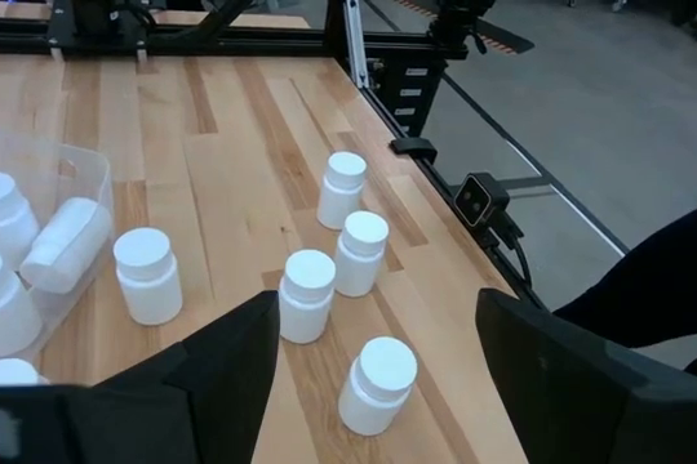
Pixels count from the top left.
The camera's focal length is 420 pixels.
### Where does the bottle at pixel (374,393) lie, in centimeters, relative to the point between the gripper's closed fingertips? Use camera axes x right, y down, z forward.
(0.8, 7.5, 13.9)

